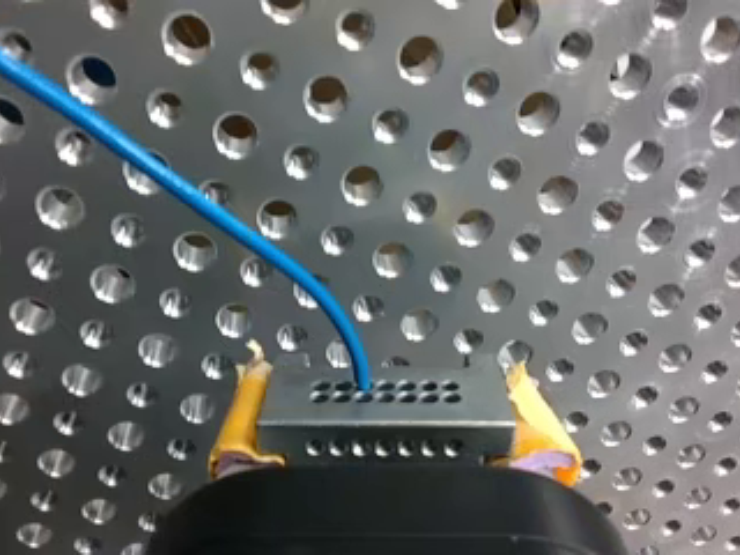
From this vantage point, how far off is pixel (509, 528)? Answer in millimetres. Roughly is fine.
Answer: 75
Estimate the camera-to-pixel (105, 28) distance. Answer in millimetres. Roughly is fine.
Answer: 131
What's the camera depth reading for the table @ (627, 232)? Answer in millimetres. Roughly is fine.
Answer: 167
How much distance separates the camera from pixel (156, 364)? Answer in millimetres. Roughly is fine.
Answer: 169
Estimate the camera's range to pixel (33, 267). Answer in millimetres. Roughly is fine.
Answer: 153
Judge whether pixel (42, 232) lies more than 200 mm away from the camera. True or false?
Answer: False
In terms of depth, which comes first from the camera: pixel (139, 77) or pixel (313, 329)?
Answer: pixel (139, 77)
